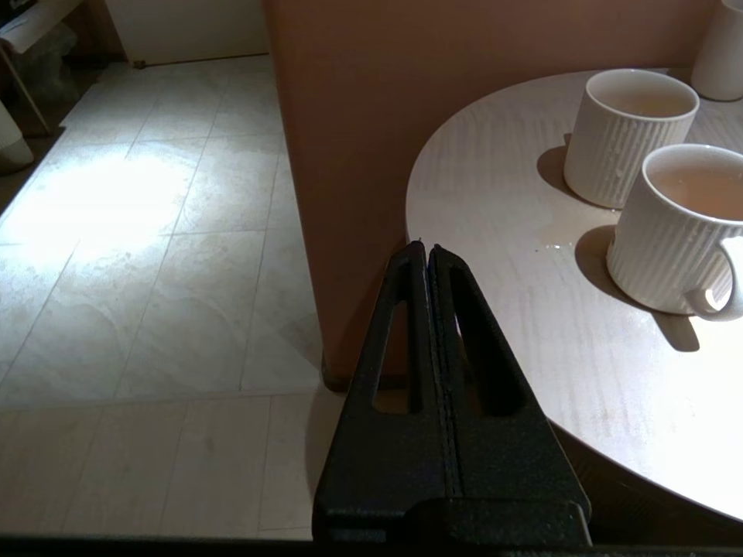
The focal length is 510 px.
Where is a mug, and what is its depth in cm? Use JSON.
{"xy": [699, 228], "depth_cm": 31.9}
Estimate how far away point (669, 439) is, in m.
0.31
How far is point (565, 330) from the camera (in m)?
0.37
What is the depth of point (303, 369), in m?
1.34
